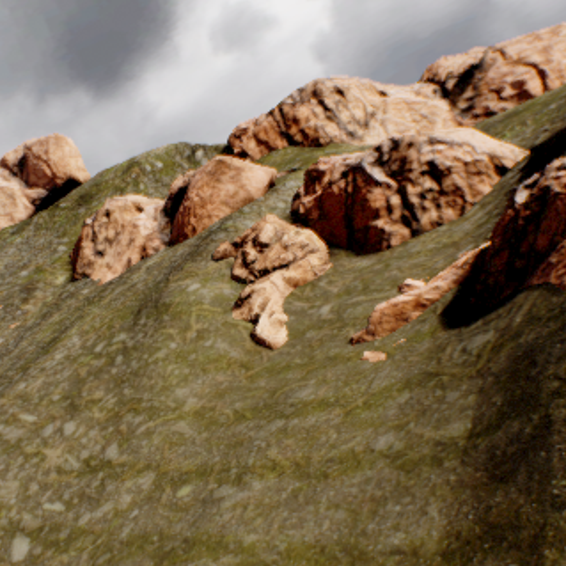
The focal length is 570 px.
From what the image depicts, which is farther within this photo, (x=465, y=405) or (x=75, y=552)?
(x=75, y=552)

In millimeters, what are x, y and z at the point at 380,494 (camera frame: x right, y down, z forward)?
(2083, 4711, 12859)

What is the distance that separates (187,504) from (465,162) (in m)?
23.4

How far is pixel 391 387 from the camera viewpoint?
17.3 metres

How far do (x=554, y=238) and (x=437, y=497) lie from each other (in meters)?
8.45

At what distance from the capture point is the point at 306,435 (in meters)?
17.1

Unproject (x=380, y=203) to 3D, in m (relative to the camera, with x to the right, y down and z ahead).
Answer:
(5.04, -4.24, 32.45)

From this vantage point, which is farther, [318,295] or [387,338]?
[318,295]

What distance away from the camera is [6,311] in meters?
50.1

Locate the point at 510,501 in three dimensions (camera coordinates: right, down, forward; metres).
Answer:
(3.75, 3.73, 10.17)

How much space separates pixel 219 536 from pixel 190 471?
15.0 feet

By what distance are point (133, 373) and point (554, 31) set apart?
5640 centimetres

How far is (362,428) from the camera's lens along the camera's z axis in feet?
52.3

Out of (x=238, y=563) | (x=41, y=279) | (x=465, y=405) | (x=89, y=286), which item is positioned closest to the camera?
(x=238, y=563)

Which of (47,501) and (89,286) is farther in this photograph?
(89,286)

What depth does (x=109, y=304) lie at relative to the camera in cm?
3739

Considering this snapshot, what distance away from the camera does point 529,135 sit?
3693 centimetres

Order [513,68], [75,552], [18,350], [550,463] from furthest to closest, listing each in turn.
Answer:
[513,68]
[18,350]
[75,552]
[550,463]

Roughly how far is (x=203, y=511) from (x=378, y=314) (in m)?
10.2

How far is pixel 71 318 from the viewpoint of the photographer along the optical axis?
130 ft

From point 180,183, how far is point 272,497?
126 feet

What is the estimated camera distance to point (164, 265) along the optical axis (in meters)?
38.5

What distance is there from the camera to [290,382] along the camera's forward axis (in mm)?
21279
